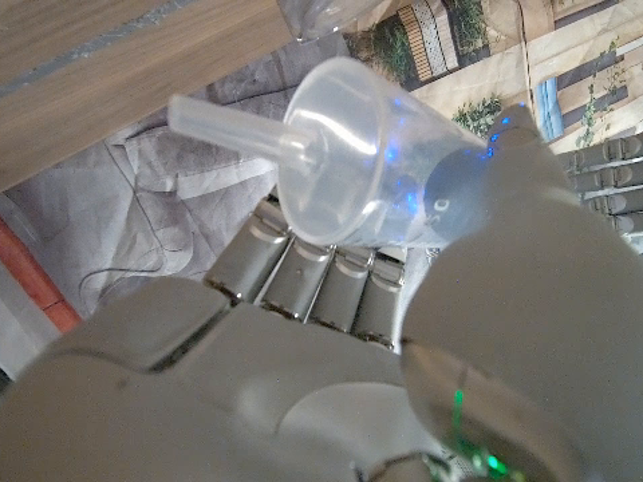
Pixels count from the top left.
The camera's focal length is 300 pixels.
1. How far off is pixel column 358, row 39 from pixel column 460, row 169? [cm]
Close to 53.4 cm.
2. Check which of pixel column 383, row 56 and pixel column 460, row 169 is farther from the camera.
I'd go with pixel column 383, row 56.
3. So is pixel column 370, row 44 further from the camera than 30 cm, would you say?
Yep.
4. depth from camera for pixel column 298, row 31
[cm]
Around 17.8 cm.
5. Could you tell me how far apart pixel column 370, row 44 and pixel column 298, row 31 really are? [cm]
About 42.4 cm.
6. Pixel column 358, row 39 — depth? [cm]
That's 53.3 cm.
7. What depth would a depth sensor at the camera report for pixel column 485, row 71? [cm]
That's 57.5 cm.
